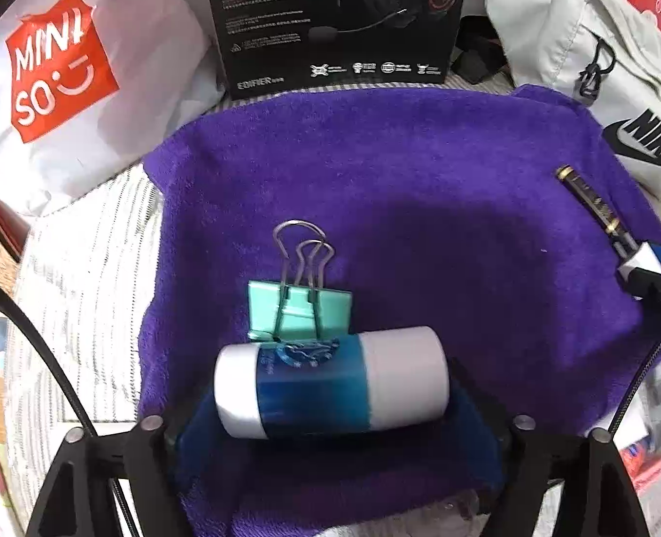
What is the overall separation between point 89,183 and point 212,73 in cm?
13.7

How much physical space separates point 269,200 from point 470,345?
0.418 feet

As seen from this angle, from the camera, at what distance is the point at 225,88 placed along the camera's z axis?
224 millimetres

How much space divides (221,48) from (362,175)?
0.16 m

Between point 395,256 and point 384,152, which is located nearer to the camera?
point 395,256

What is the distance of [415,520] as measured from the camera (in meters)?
0.09

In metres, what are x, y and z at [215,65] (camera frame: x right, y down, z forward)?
(-0.100, -0.177, 0.201)

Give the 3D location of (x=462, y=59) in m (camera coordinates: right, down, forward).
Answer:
(0.145, -0.237, 0.251)

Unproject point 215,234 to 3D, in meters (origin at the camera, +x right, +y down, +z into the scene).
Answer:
(-0.056, -0.017, 0.138)

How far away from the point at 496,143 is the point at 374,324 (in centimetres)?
16.9

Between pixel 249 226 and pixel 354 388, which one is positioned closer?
pixel 354 388

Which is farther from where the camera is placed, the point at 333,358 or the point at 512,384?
the point at 512,384

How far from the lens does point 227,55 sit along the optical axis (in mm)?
188

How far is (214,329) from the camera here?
11.8 cm

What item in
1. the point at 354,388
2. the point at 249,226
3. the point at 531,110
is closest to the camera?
the point at 354,388

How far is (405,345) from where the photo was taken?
92mm

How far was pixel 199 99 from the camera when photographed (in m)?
0.21

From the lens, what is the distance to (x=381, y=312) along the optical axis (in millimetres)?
131

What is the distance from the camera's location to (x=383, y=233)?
0.15 m

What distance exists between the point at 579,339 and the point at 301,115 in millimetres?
208

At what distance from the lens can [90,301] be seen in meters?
0.14

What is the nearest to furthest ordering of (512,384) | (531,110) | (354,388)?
(354,388) < (512,384) < (531,110)
